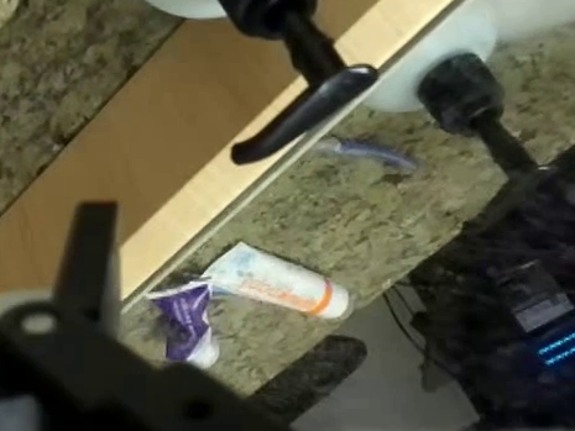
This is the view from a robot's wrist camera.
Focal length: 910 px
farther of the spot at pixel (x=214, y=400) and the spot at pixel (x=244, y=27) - the spot at pixel (x=244, y=27)
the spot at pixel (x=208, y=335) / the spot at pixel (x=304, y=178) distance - 16.8 cm
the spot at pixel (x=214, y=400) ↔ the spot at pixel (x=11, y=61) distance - 32.9 cm
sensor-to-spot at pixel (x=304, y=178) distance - 65.1 cm
